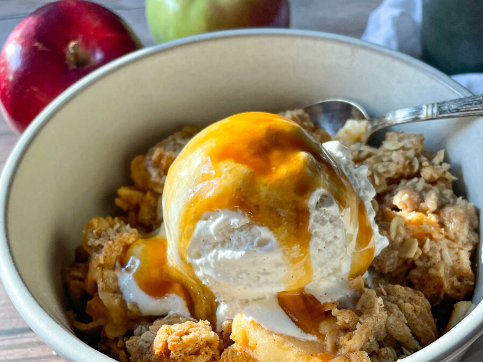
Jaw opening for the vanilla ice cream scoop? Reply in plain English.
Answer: About 62 mm.
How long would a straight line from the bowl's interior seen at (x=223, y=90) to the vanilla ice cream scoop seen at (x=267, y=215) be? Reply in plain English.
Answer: Looks like 93 mm.
